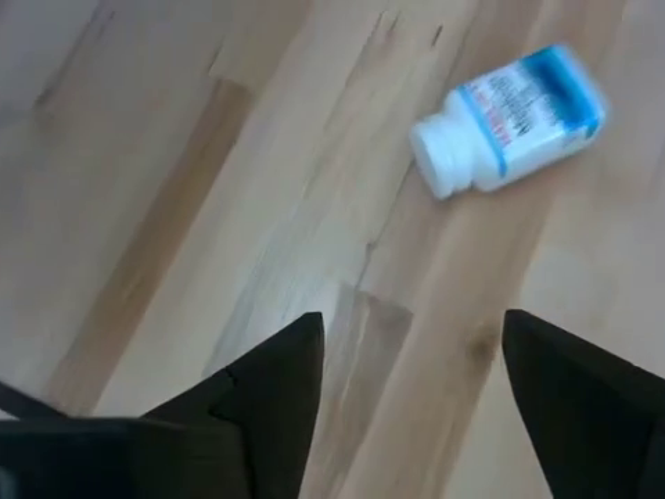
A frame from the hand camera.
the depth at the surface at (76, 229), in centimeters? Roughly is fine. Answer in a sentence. The depth of the surface at (76, 229) is 27 cm.
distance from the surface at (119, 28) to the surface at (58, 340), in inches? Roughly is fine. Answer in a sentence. The actual distance between the surface at (119, 28) and the surface at (58, 340) is close to 8 in.
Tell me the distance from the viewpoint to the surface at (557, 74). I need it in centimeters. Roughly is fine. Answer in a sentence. In camera coordinates, the surface at (557, 74) has a depth of 20 cm.
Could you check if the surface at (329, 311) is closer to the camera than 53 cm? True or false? true
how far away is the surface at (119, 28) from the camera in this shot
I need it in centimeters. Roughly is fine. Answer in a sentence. Measured from the camera, the surface at (119, 28) is 30 cm away.
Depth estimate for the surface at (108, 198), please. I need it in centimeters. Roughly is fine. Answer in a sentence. Seen from the camera, the surface at (108, 198) lies at a depth of 27 cm.
